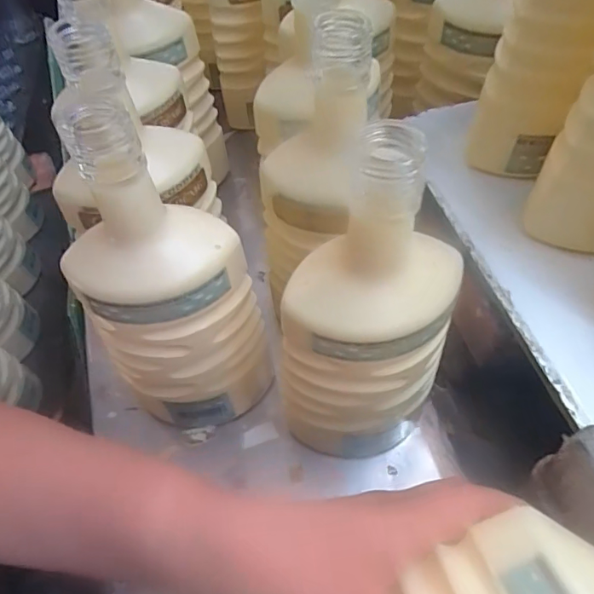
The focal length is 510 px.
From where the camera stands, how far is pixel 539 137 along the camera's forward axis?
338mm

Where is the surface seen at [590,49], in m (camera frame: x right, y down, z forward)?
(0.157, -0.133, 0.275)

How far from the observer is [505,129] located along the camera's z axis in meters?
0.340

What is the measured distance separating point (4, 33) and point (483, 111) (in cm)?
111.1

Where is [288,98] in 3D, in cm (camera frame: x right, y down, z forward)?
(-0.6, -13.6, 35.0)

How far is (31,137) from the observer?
1.095m

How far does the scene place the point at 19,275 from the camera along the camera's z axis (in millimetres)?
744

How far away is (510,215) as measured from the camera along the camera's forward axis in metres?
0.351

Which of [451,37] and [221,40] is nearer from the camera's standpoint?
[451,37]

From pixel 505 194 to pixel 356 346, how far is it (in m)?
0.191

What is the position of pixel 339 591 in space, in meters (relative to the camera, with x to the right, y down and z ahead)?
(0.016, 0.113, 0.193)

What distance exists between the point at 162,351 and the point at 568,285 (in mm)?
252

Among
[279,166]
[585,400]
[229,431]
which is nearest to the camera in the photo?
[585,400]

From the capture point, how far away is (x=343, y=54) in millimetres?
260

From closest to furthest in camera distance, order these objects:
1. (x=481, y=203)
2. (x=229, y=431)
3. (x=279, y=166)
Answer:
(x=279, y=166) → (x=481, y=203) → (x=229, y=431)

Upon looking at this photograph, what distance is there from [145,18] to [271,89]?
0.129 m

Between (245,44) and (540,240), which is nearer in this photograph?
(540,240)

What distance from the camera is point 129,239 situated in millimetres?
258

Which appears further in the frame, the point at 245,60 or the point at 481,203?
the point at 245,60

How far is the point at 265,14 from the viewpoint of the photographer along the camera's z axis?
0.482 metres

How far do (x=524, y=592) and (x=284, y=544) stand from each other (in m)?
0.090

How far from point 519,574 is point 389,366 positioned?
11.0 centimetres

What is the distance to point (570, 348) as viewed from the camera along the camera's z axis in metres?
0.293
